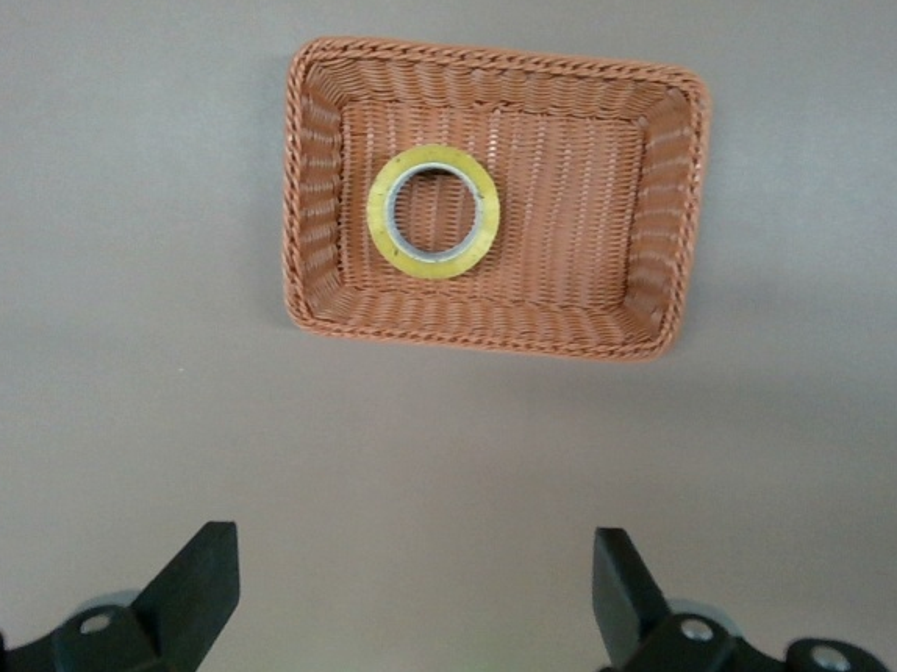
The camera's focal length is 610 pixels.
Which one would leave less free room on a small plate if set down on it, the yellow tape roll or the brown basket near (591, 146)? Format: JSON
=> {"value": "the brown basket"}
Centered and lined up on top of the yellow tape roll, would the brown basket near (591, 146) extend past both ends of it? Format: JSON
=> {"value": "yes"}
